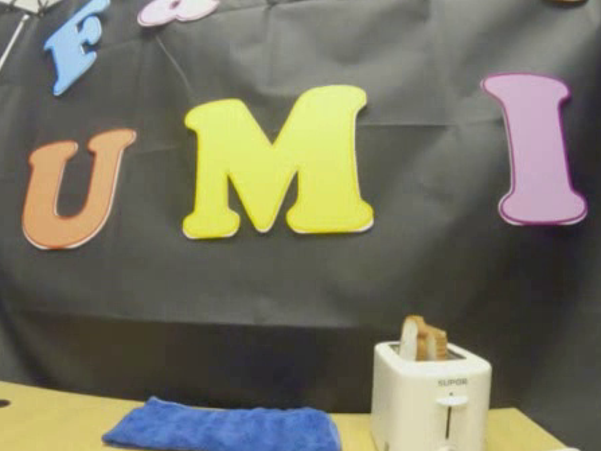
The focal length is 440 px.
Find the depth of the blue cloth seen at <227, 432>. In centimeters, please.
55.7 centimeters
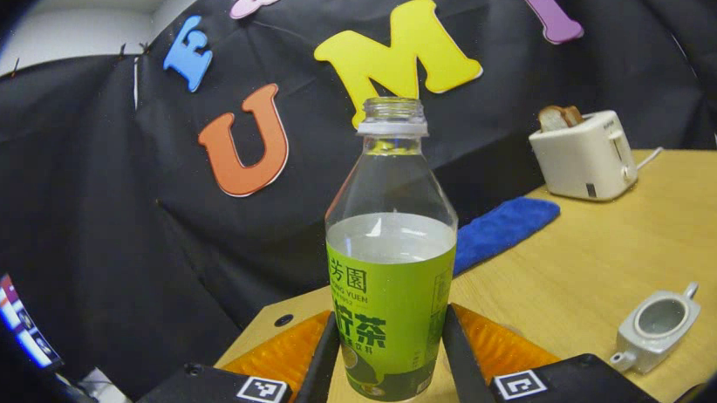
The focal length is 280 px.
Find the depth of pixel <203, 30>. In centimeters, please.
71.9 centimeters
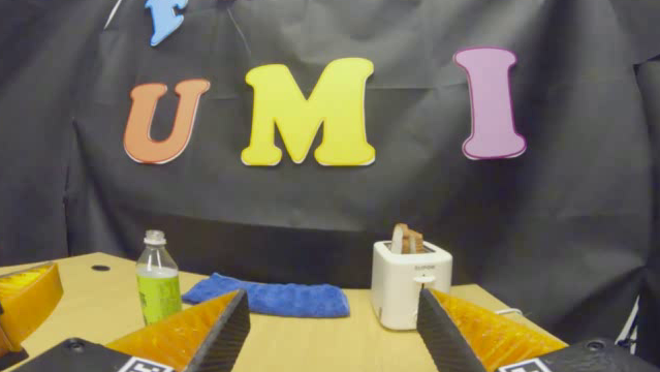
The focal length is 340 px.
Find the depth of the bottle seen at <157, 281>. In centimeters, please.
38.0 centimeters
